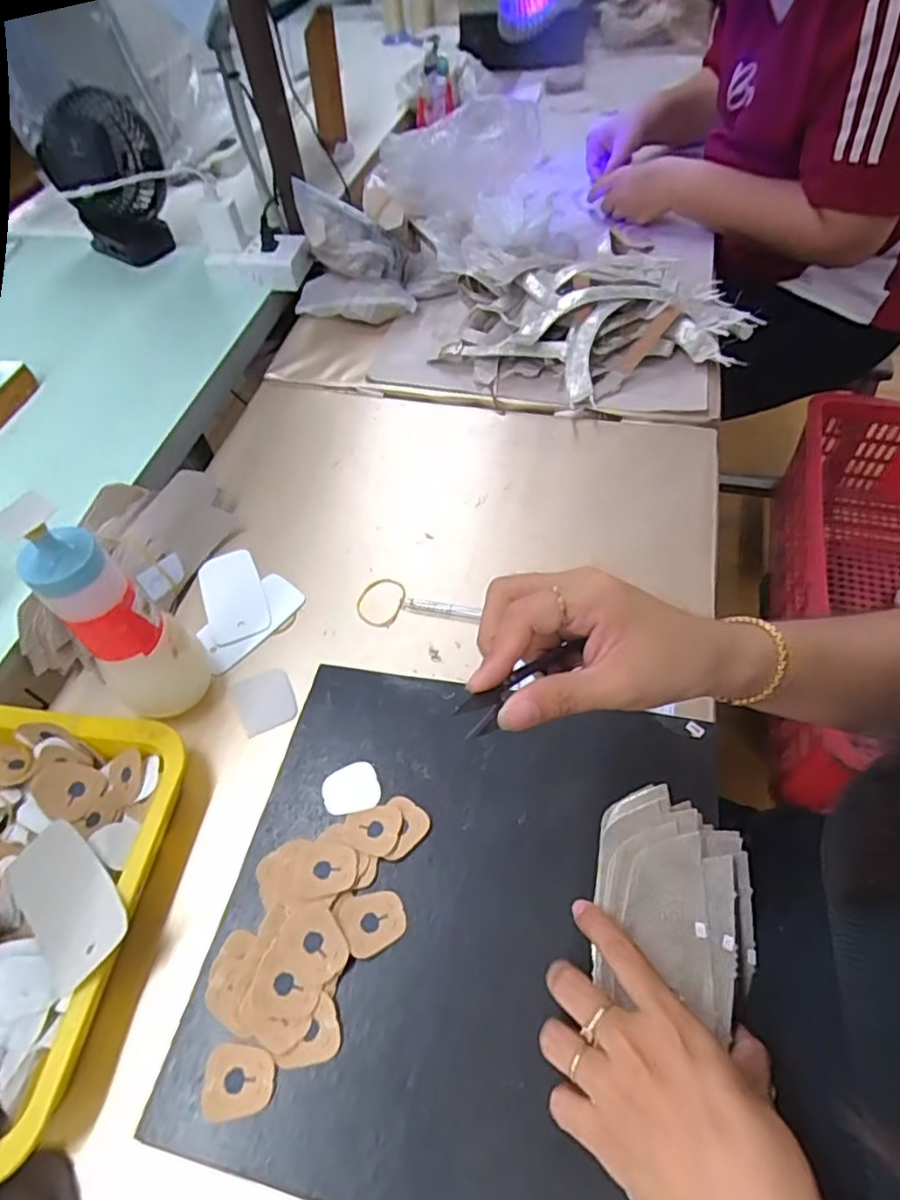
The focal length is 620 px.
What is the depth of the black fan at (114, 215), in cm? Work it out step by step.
Opposite edges: (61, 96), (168, 254)
Real size: about 25.2 cm
Apparent size = sqrt((168 - 61)^2 + (254 - 96)^2) = 191 px
Depth = focal length * real size / apparent size = 620 * 25.2 / 191 = 81.8 cm
